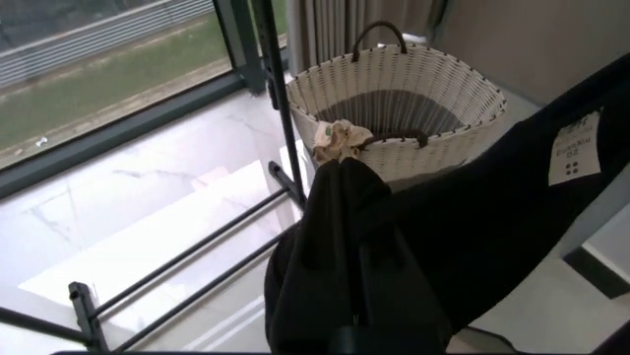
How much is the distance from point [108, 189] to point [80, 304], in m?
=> Approximately 0.446 meters
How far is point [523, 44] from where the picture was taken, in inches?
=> Approximately 52.7 inches
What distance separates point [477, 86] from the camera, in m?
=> Approximately 0.818 meters
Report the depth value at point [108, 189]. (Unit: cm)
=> Approximately 122.9 centimeters
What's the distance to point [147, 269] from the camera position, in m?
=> Approximately 1.033 meters
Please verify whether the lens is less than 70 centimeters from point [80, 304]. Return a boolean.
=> False
